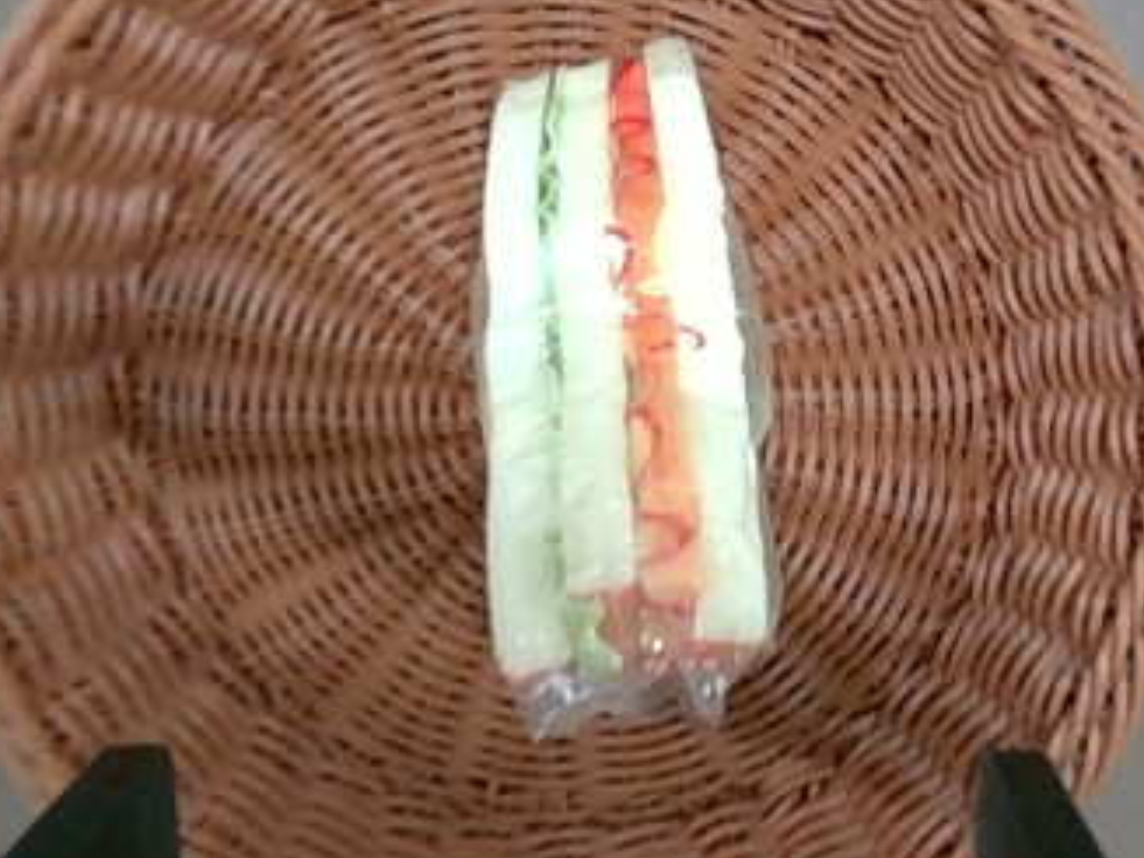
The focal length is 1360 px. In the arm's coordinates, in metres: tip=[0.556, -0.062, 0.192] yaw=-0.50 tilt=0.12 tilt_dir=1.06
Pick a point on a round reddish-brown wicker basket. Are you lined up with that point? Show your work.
Round reddish-brown wicker basket: at (194, 460)
Going straight down, the gripper lands at: (614, 627)
Offset right in the image ≈ -0.112 m
Offset up in the image ≈ 0.014 m
Image right, in the arm's axes = (cos(yaw), sin(yaw)) = (cos(-0.50), sin(-0.50)) = (0.878, -0.479)
Image up, in the arm's axes = (-sin(yaw), cos(yaw)) = (0.479, 0.878)
Move = offset right × image right + offset up × image up = -0.112 × (0.878, -0.479) + 0.014 × (0.479, 0.878) = (-0.092, 0.066) m
Target = tip + move = (0.556, -0.062) + (-0.092, 0.066) = (0.464, 0.004) m
Length of the move = √((-0.092)² + 0.066²) = 0.113 m
Lined up (within 0.02 m)? 0.113 ≥ 0.02, so no
